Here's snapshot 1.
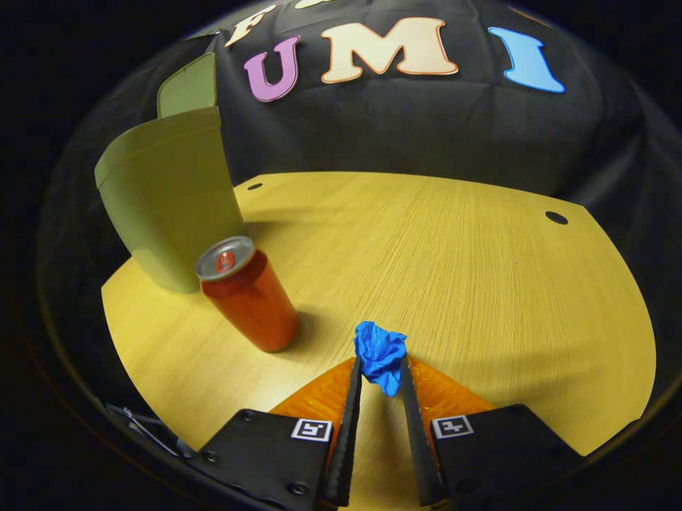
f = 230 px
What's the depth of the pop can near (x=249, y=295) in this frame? 16.5 cm
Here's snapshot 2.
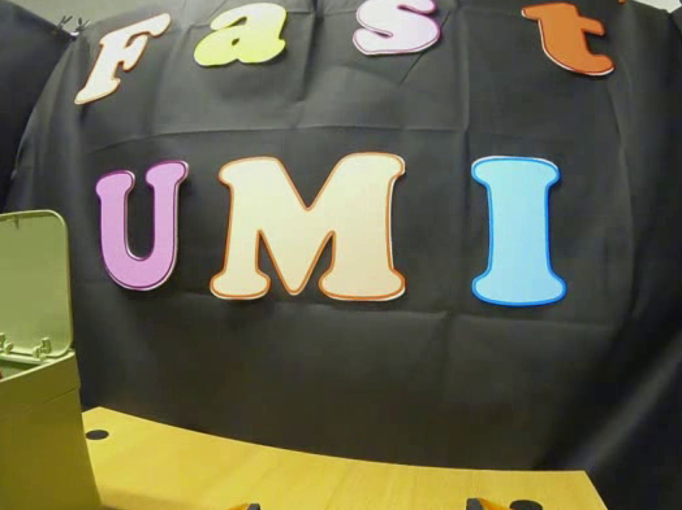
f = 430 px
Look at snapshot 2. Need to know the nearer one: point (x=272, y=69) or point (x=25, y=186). point (x=272, y=69)
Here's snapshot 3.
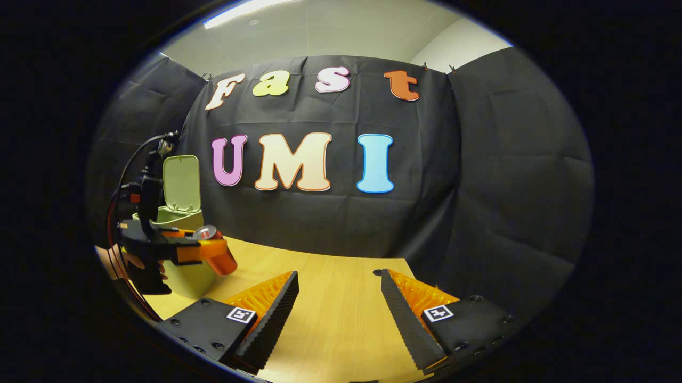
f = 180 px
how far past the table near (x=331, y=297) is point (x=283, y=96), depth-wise 29.9 cm
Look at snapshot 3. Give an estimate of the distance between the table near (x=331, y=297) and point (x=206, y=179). 99.3 cm
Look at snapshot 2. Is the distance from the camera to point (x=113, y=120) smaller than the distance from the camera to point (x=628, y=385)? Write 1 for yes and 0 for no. 0
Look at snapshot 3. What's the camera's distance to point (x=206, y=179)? 79.1 cm
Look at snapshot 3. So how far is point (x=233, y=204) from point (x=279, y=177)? 32.9 cm
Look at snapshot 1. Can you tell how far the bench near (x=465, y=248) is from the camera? 29.0 cm
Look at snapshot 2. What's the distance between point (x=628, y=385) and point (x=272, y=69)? 107.0 cm
